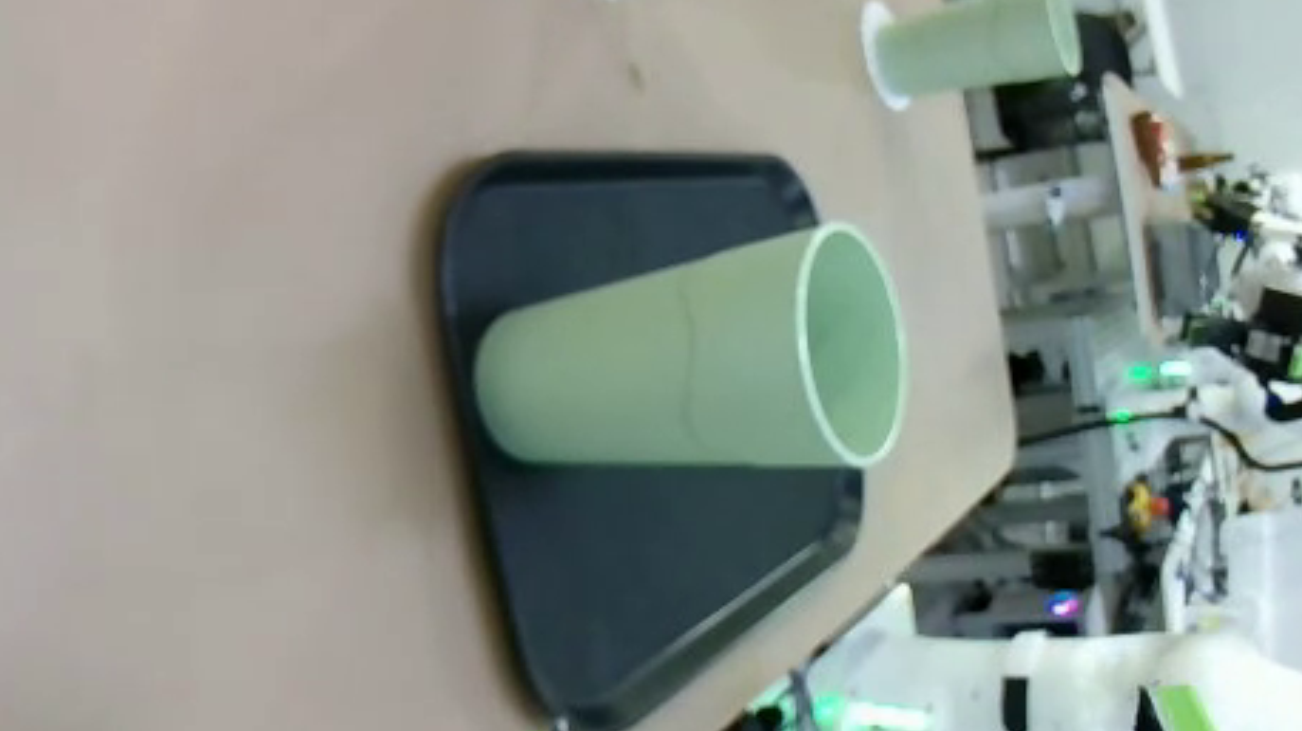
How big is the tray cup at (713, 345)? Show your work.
True span: about 17.2 cm
Endpoints: (479, 345), (905, 345)
Span in pixels = 905 - 479 = 426 px
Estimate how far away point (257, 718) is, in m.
0.30
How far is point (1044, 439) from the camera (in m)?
2.09
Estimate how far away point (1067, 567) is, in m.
2.42
